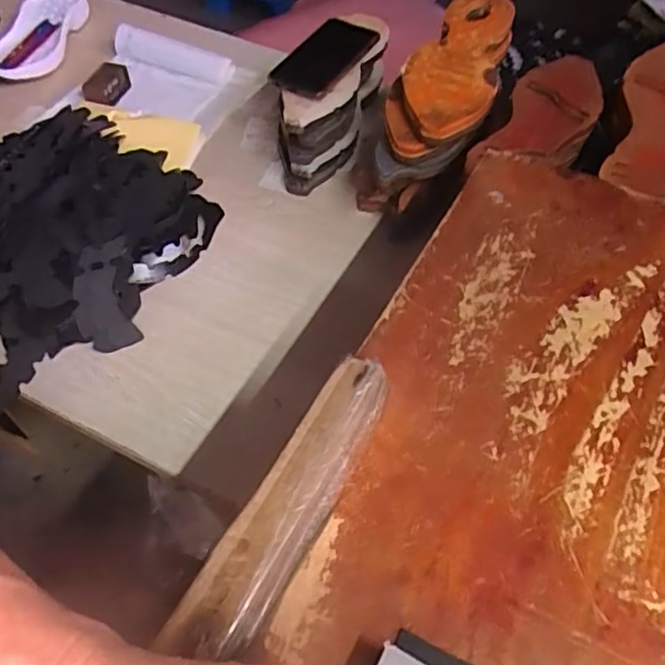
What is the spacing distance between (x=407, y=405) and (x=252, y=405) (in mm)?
254

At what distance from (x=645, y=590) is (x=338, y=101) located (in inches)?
23.94

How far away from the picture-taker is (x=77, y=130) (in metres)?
0.717

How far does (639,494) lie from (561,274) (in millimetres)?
177

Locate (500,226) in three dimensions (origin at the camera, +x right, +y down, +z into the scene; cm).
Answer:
(13.9, -8.7, 50.1)

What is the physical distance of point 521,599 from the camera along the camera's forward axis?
0.340 m

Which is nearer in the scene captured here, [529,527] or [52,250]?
[529,527]

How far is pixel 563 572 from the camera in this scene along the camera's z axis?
0.347 meters

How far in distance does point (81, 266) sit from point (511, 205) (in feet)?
1.445

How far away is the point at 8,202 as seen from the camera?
666 millimetres

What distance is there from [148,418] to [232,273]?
0.209m

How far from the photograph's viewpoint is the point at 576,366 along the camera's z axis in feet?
1.398

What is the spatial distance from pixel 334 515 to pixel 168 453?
276 mm

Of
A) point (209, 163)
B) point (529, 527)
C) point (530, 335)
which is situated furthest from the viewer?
point (209, 163)

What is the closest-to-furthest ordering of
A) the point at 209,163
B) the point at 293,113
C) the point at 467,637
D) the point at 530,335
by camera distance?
the point at 467,637
the point at 530,335
the point at 293,113
the point at 209,163

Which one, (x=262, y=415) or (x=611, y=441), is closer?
(x=611, y=441)

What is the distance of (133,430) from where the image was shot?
1.992 ft

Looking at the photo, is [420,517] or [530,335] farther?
[530,335]

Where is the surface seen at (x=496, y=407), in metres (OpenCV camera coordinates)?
(0.110, 0.050, 0.408)

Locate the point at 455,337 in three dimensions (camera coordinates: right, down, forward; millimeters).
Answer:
(90, 4, 442)

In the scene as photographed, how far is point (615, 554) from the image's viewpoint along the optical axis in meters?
0.353

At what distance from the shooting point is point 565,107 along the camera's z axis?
697 mm

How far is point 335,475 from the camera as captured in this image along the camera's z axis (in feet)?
1.240
